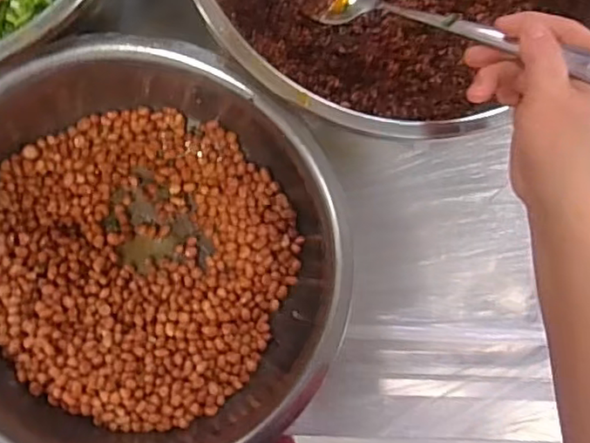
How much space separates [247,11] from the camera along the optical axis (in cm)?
52.2

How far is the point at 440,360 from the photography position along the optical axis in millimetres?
586

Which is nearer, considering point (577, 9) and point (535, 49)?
point (535, 49)

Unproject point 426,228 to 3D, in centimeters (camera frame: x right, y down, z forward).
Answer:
(12.7, 0.7, 59.2)

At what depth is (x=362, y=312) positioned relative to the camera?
1.957 feet

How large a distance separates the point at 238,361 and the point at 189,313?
6.2 centimetres

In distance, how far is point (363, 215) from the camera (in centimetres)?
59.3

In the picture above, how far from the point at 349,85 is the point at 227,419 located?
307 mm

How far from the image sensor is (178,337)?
0.54 metres

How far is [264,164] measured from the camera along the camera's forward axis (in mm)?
543

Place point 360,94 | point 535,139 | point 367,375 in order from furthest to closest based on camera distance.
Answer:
1. point 367,375
2. point 360,94
3. point 535,139

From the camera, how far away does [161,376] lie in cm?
52.7

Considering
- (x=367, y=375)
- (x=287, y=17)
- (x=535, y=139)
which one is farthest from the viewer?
(x=367, y=375)

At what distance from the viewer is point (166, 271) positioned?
0.56 metres

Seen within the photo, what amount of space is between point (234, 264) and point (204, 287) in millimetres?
37

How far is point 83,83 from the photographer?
58.0cm

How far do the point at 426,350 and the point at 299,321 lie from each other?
0.14 metres

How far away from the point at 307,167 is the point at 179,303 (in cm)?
18.2

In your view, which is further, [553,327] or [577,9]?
[577,9]

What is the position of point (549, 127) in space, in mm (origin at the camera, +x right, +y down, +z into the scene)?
(136, -50, 331)

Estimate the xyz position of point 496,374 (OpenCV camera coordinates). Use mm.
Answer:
(189, 145, 579)

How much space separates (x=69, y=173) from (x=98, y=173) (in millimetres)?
26

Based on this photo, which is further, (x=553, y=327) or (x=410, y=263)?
(x=410, y=263)
